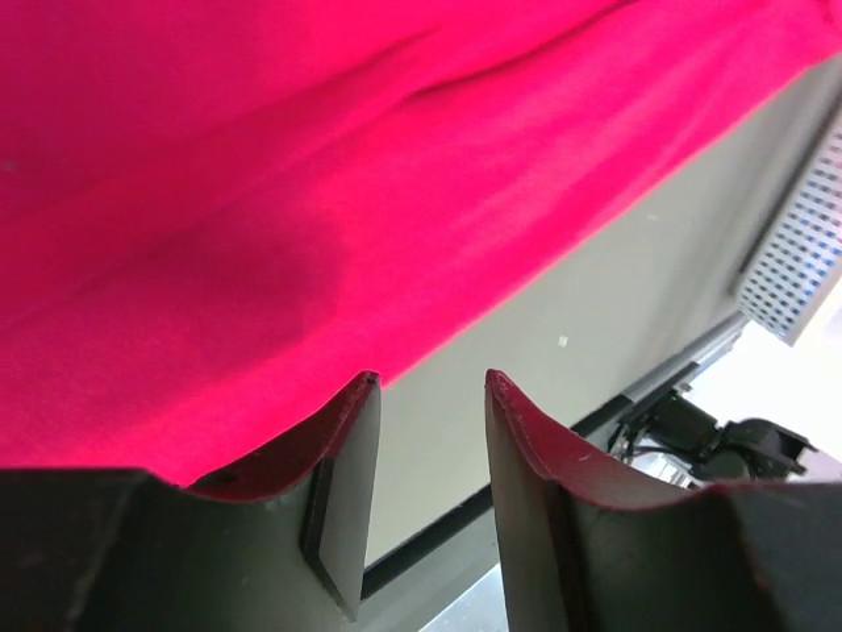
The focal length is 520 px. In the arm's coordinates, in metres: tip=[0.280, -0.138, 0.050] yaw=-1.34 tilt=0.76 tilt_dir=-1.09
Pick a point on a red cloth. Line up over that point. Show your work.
Red cloth: at (265, 198)
Spot straight below the gripper: (356, 323)
Gap right in the picture ≈ -0.022 m
Gap up in the picture ≈ 0.055 m
Picture right, in the arm's axes = (cos(yaw), sin(yaw)) = (cos(-1.34), sin(-1.34)) = (0.229, -0.973)
Picture up, in the arm's axes = (-sin(yaw), cos(yaw)) = (0.973, 0.229)
Move = gap right × picture right + gap up × picture up = -0.022 × (0.229, -0.973) + 0.055 × (0.973, 0.229) = (0.048, 0.034) m
Target = tip + move = (0.280, -0.138) + (0.048, 0.034) = (0.328, -0.104) m
Distance to move = √(0.048² + 0.034²) = 0.059 m
Lined up before moving (within 0.02 m)? 0.059 ≥ 0.02, so no
